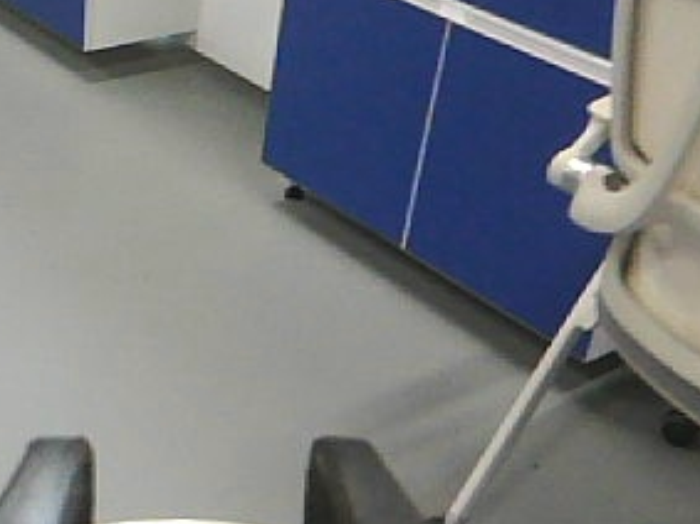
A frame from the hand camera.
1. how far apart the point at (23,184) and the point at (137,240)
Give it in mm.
302 millimetres
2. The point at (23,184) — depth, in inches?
93.0 inches
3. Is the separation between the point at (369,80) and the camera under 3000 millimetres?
yes
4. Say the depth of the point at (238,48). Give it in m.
2.905 metres
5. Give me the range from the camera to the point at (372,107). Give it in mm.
2132 millimetres
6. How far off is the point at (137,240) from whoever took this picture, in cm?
223.9 centimetres
